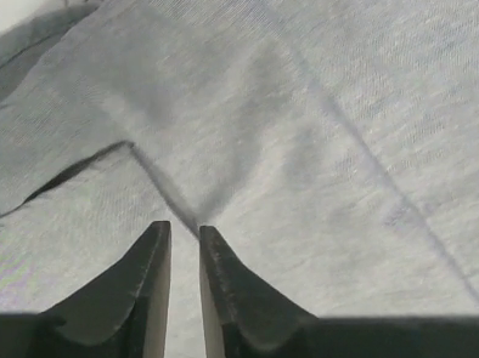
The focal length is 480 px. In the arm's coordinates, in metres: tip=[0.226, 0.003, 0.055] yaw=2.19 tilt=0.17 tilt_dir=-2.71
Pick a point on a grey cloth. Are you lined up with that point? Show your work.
Grey cloth: pixel (338, 80)
Spot straight below the gripper: (180, 153)
Gap right in the picture ≈ 0.052 m
Gap up in the picture ≈ 0.033 m
Picture right, in the arm's axes = (cos(yaw), sin(yaw)) = (cos(2.19), sin(2.19)) = (-0.580, 0.814)
Picture up, in the arm's axes = (-sin(yaw), cos(yaw)) = (-0.814, -0.580)
Move = gap right * picture right + gap up * picture up = 0.052 * (-0.580, 0.814) + 0.033 * (-0.814, -0.580) = (-0.057, 0.023) m
New position = tip + move = (0.226, 0.003) + (-0.057, 0.023) = (0.169, 0.026) m
Length of the move = sqrt((-0.057)^2 + 0.023^2) = 0.061 m
Lined up (within 0.02 m)? 0.061 >= 0.02, so no
